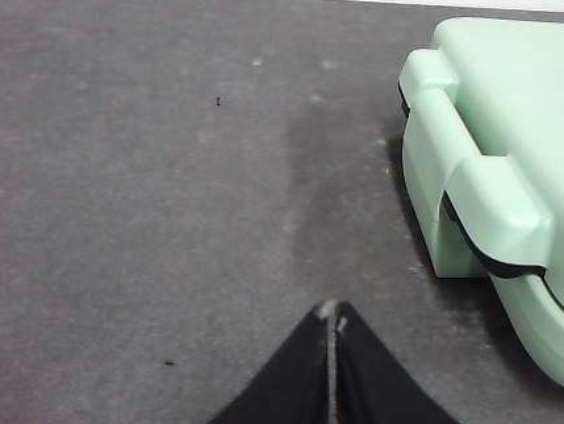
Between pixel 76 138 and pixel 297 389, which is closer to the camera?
pixel 297 389

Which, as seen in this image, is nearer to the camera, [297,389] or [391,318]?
[297,389]

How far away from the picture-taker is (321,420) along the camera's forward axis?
0.107m

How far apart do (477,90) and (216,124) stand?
7.66 inches

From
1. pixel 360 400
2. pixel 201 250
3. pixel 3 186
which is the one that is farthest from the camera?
pixel 3 186

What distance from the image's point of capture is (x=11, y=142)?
0.388m

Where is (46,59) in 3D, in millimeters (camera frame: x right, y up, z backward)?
(-188, 123, -493)

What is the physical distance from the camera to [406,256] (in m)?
0.316

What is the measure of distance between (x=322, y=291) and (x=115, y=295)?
97 mm

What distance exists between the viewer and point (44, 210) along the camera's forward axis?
13.22 inches

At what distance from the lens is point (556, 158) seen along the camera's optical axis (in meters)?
0.235

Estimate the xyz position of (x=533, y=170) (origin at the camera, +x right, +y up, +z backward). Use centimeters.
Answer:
(10.1, 1.7, -23.4)

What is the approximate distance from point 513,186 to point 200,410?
0.151 metres

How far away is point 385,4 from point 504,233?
0.521 m

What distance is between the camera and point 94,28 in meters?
0.559

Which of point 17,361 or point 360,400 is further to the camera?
point 17,361

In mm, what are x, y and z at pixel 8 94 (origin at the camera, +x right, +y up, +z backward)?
(-194, 85, -442)

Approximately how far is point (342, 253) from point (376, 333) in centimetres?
5.5

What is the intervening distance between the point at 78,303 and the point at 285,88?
25.8cm

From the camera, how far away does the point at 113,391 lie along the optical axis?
246 mm

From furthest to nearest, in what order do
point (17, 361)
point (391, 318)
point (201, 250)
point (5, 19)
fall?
point (5, 19) > point (201, 250) > point (391, 318) > point (17, 361)

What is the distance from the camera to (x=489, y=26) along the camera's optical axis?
1.181 feet

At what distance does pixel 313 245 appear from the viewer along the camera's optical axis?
32.0cm
